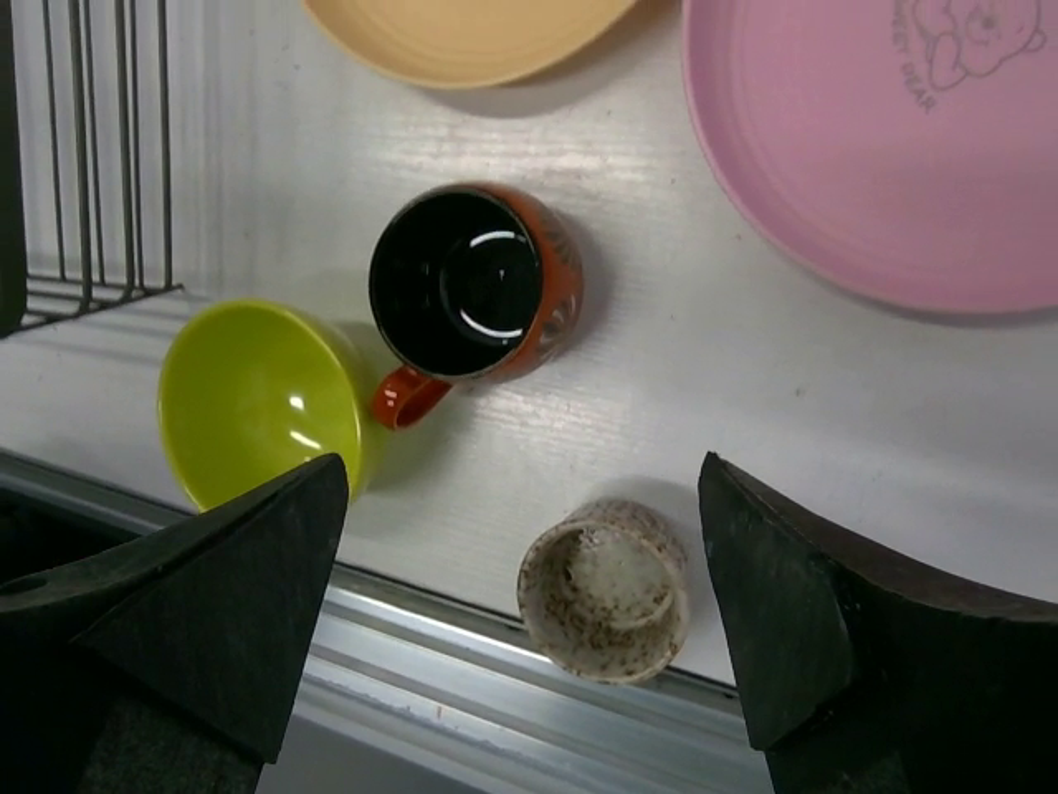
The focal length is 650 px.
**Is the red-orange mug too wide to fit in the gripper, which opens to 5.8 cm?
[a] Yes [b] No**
a

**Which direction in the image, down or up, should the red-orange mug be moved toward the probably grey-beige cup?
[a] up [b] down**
b

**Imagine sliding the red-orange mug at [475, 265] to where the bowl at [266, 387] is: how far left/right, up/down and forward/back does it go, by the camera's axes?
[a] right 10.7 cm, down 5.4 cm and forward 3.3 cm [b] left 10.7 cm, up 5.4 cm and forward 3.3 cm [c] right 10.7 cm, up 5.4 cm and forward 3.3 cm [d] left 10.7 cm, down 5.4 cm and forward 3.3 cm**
d

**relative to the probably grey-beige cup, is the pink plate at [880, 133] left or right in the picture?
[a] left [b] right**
b

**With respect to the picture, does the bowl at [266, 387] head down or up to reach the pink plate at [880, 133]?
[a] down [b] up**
b

